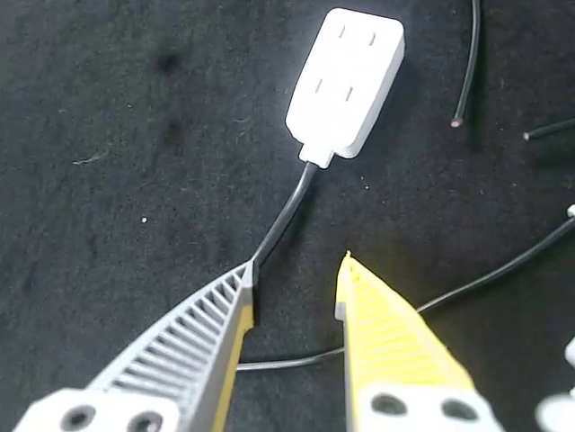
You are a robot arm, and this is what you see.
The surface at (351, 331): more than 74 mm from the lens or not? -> Yes.
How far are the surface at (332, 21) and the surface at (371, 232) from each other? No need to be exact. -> 80 mm.
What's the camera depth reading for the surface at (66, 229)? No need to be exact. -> 194 mm.
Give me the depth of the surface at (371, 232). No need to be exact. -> 153 mm.
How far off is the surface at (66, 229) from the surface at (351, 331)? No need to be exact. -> 151 mm.
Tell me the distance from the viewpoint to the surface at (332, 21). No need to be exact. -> 153 mm.
